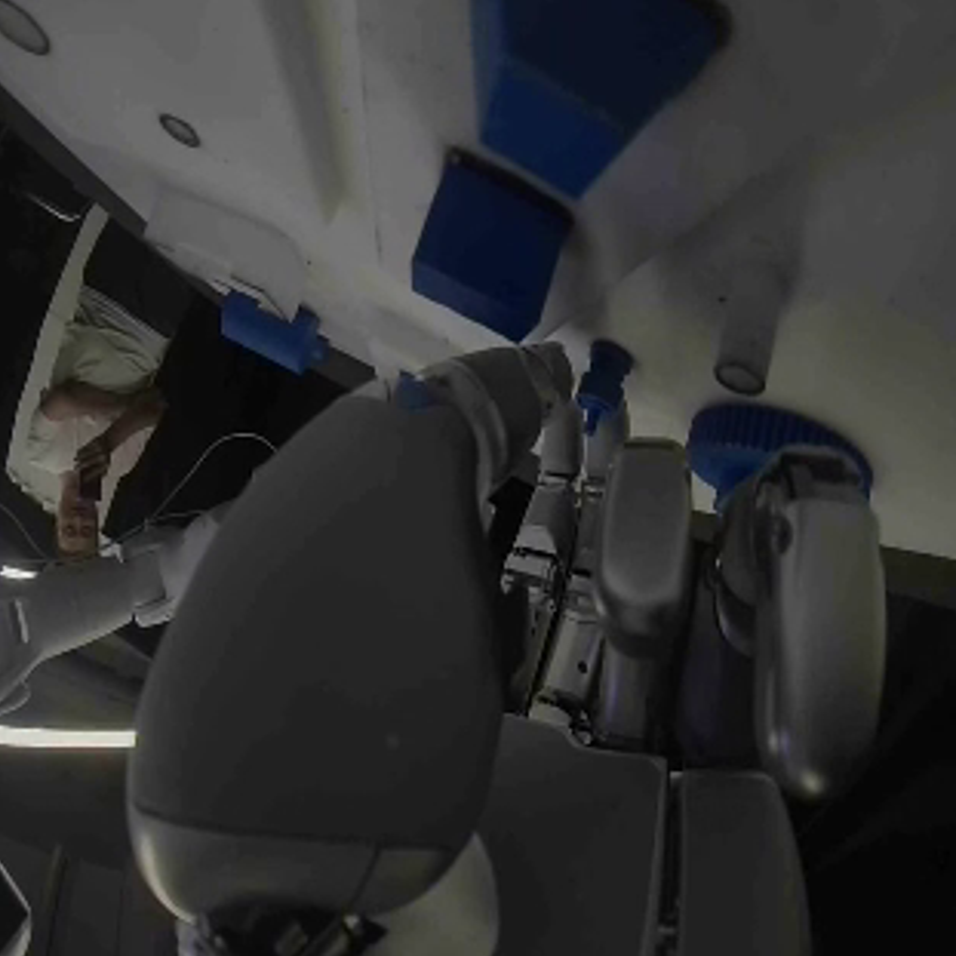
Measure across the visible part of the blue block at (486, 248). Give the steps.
Actual size ≈ 2.1 cm
Edge pixels: (427, 225), (553, 274)
Size in pixels = √((553 − 427)² + (274 − 225)²) = 135 px
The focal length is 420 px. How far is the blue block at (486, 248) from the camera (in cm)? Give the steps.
Distance from the camera = focal length × actual size / size in pixels = 420 × 2.1 / 135 = 6.5 cm
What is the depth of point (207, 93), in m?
0.07
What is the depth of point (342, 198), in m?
0.11
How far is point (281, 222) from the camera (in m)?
0.14
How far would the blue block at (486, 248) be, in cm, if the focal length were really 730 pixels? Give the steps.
Distance from the camera = focal length × actual size / size in pixels = 730 × 2.1 / 135 = 11.4 cm
